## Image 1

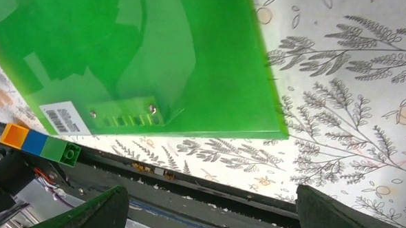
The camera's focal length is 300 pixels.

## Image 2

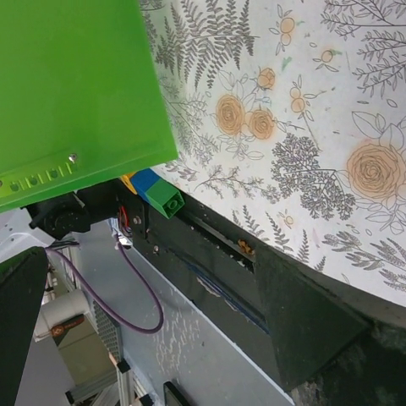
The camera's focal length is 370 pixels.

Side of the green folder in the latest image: left.
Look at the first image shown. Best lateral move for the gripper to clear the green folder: right.
